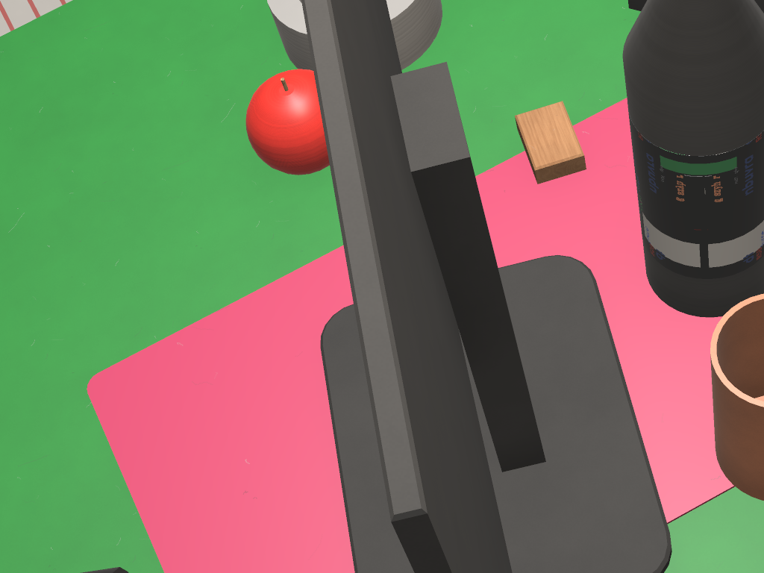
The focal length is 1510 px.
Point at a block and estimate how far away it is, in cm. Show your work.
Location: (550, 142)
Edge pixels: (525, 151), (574, 133)
Apparent size = sqrt((574 - 525)^2 + (151 - 133)^2) = 52 px
Actual size ≈ 3.3 cm
Distance = focal length * actual size / apparent size = 1510 * 3.3 / 52 = 95.8 cm
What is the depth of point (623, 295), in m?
0.897
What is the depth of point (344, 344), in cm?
90.6
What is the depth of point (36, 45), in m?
1.128
